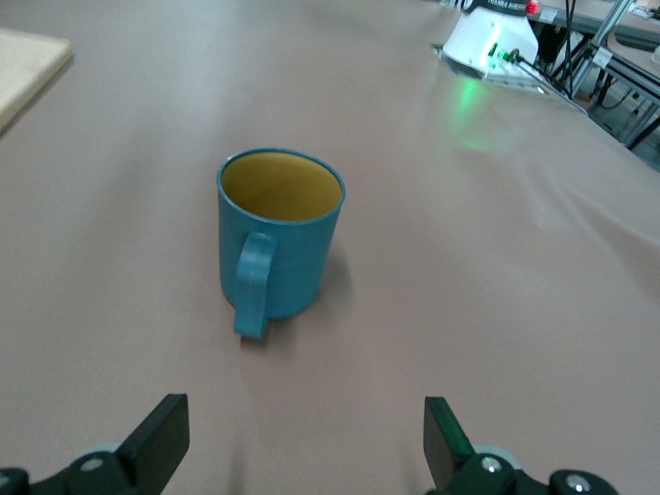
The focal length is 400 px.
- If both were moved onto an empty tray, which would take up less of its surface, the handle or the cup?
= the handle
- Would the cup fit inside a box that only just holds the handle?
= no
